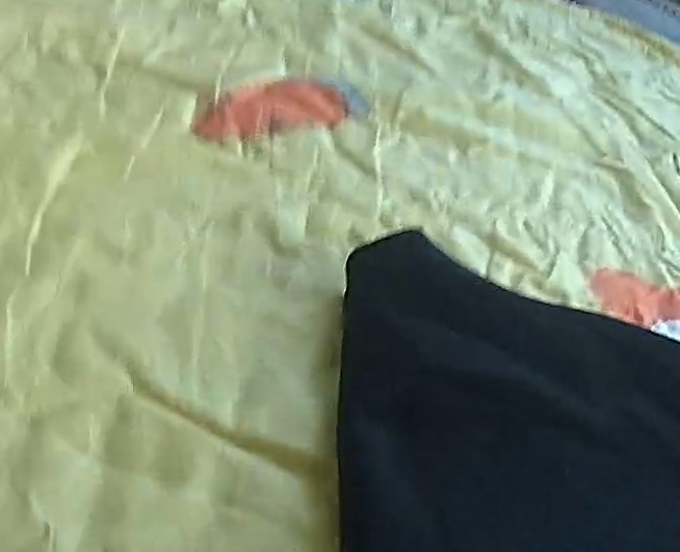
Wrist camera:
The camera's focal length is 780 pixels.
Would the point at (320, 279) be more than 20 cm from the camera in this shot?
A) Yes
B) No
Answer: A)
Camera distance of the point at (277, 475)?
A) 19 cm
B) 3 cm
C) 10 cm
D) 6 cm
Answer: A)
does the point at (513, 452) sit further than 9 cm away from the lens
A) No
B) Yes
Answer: B)
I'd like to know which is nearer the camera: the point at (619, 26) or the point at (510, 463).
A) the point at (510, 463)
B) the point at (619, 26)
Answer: A)
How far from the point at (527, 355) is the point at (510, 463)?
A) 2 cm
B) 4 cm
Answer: B)
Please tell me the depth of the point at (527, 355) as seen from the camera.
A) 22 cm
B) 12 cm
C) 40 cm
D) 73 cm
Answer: A)
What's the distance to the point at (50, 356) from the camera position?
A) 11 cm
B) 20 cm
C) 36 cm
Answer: B)
